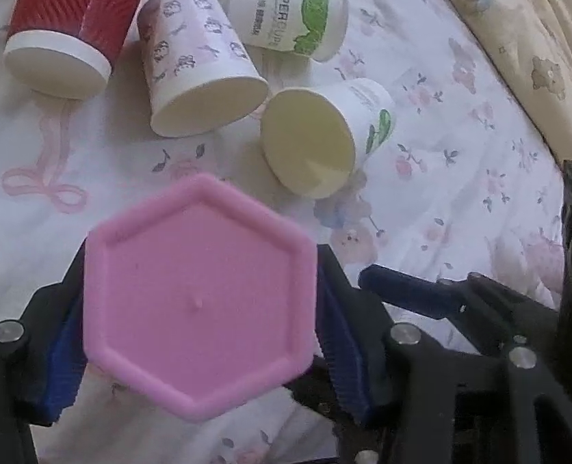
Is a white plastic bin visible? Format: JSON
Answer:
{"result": false}
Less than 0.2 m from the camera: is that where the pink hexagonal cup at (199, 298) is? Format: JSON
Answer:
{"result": true}
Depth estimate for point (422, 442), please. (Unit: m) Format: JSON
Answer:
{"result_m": 0.062}
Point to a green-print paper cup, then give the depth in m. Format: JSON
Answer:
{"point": [289, 14], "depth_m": 0.249}
